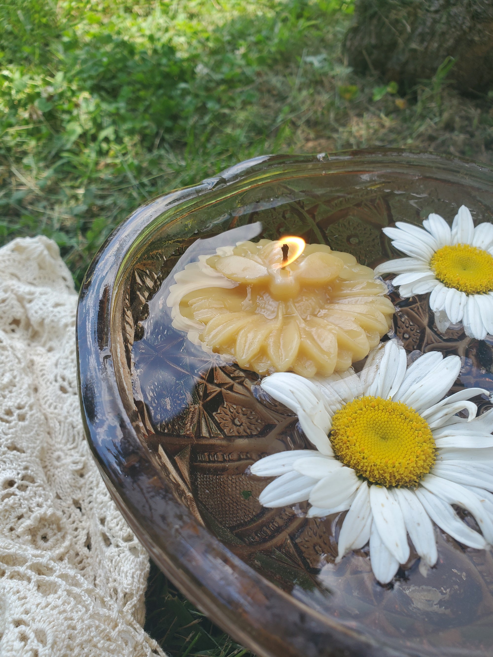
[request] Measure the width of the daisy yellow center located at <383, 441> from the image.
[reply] 2.5 centimetres
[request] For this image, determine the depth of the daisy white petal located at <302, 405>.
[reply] 17.1 centimetres
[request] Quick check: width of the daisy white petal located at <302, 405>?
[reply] 0.8 centimetres
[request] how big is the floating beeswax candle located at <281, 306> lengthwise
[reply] 5.8 centimetres
